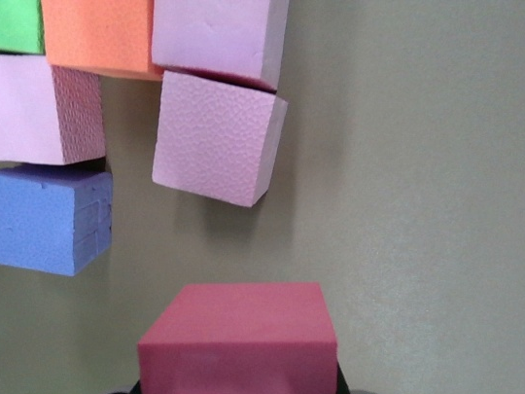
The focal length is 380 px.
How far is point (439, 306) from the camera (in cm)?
27.0
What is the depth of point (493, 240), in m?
0.251
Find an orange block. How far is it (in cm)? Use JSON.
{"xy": [97, 36], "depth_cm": 19.5}
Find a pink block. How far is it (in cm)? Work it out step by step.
Pixel: (237, 359)
Edges: (141, 375), (335, 375)
Apparent size = 335 - 141 = 194 px
Actual size ≈ 5.9 cm
Depth = focal length × actual size / apparent size = 380 × 5.9 / 194 = 11.6 cm
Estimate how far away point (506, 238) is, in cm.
24.9
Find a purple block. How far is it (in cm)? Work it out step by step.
Pixel: (218, 133)
Edges: (202, 194), (227, 84)
Apparent size = √((227 - 202)² + (194 - 84)²) = 113 px
Actual size ≈ 5.9 cm
Depth = focal length × actual size / apparent size = 380 × 5.9 / 113 = 19.8 cm
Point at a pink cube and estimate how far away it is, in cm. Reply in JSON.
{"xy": [231, 41], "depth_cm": 18.8}
